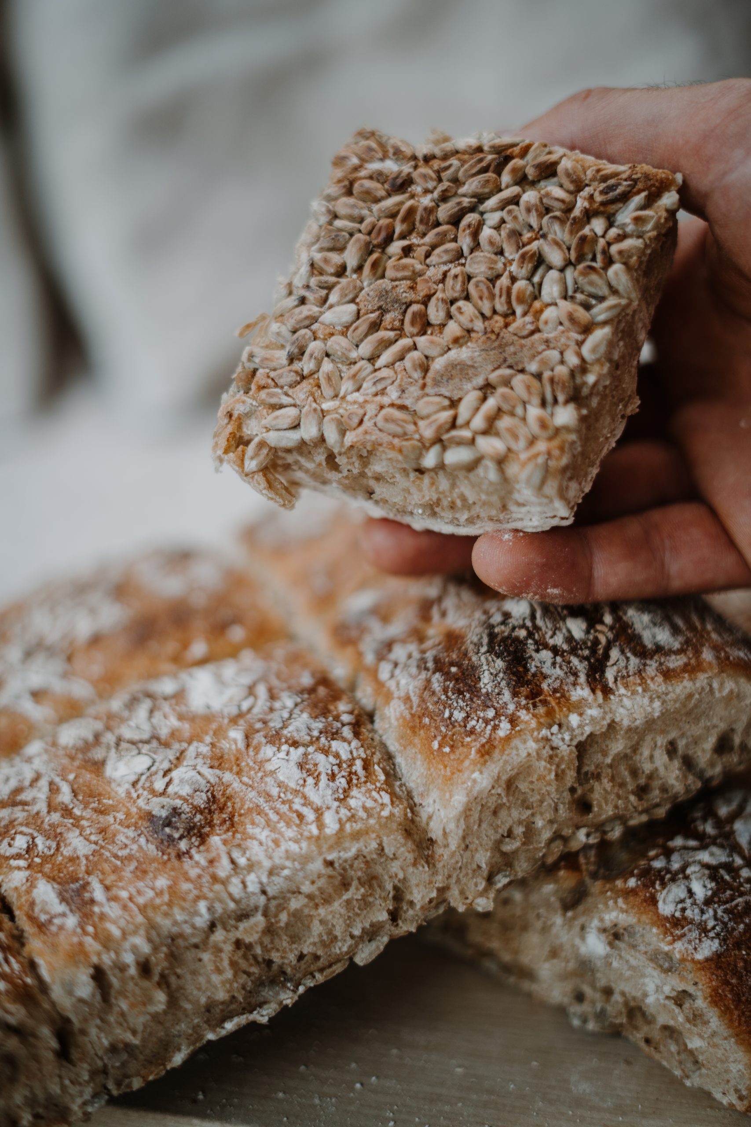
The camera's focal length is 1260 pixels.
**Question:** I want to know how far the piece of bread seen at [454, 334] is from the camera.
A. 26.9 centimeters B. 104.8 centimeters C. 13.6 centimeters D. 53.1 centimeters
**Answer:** A

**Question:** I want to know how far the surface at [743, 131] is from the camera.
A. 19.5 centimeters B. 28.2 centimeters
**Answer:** B

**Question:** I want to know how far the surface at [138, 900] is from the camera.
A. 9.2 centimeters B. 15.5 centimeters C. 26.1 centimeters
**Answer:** C

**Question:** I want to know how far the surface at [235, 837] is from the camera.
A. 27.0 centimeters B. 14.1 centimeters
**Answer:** A

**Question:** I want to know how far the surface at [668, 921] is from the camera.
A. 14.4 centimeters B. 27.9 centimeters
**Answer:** B

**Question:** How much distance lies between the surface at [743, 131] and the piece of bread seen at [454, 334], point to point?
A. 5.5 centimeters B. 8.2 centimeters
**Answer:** B

